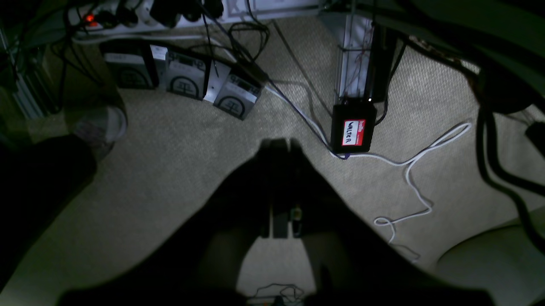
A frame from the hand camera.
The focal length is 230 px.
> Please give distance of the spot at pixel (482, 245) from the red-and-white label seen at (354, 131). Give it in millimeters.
842 mm.
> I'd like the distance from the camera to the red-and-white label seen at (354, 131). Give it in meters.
0.553 m.
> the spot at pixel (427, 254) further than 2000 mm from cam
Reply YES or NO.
NO.
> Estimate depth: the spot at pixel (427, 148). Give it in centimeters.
68.5 cm.
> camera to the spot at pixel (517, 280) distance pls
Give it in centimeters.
78.5 cm.
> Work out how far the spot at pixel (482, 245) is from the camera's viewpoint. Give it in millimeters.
911 mm.
